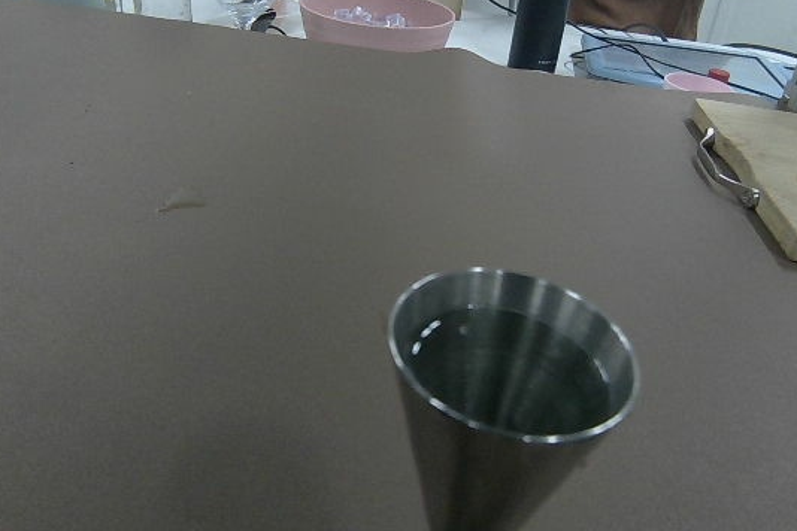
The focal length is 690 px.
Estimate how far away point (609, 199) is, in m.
0.453
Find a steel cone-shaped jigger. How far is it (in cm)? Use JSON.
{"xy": [517, 375], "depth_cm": 15.0}
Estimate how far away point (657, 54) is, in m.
1.086
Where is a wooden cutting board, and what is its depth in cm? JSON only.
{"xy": [758, 142], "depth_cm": 52.7}
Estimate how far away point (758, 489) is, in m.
0.253
